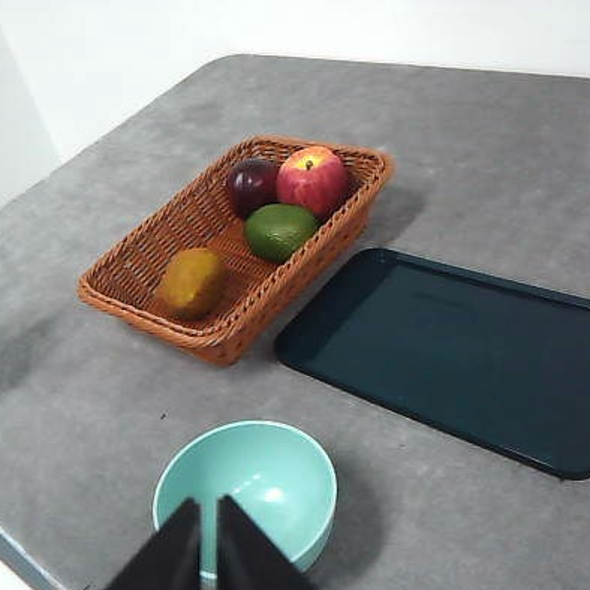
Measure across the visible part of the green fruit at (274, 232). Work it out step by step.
Physical span ≈ 6.2 cm
Opposite edges: (254, 253), (300, 206)
Span in the image = √((300 − 254)² + (253 − 206)²) = 66 px
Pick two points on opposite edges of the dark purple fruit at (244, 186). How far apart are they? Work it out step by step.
Physical span ≈ 5.1 cm
Opposite edges: (226, 185), (274, 190)
Span in the image = √((274 − 226)² + (190 − 185)²) = 48 px
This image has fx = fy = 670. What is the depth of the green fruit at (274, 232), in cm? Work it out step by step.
Depth = focal length × physical span / span in the image = 670 × 6.2 / 66 = 62.9 cm
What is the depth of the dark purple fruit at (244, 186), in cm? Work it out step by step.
Depth = focal length × physical span / span in the image = 670 × 5.1 / 48 = 71.2 cm
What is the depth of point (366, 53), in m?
0.943
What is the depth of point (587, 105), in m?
0.726
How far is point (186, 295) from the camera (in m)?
0.599
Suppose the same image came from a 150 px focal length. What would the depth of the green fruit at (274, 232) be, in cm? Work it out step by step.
Depth = focal length × physical span / span in the image = 150 × 6.2 / 66 = 14.1 cm
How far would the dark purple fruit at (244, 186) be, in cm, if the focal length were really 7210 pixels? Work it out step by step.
Depth = focal length × physical span / span in the image = 7210 × 5.1 / 48 = 766.1 cm
